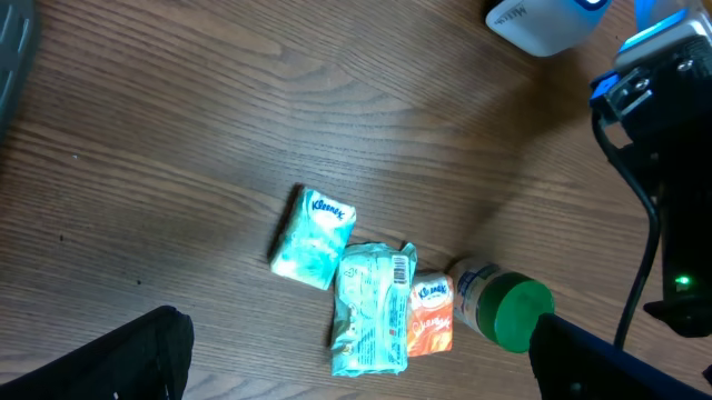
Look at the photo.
Prompt: Give me the depth of the point at (528, 223). [cm] Reply in plain English.
Response: 40.8 cm.

Prompt: please estimate depth for the point at (411, 85)
[cm] Reply in plain English.
Response: About 34.1 cm.

Prompt: Need depth of the point at (221, 258) from the camera. [cm] Reply in plain English.
Response: About 30.2 cm.

Prompt: Need depth of the point at (401, 235) from the camera. [cm] Reply in plain English.
Response: It's roughly 35.5 cm from the lens.

Prompt: depth from camera for the point at (493, 365)
[cm] Reply in plain English.
Response: 41.4 cm from the camera.

Prompt: distance camera the point at (563, 315)
[cm] Reply in plain English.
Response: 44.3 cm, roughly.

Prompt: Say whether the point at (689, 315) is located less than 40 cm from the camera that shot this.
Response: Yes

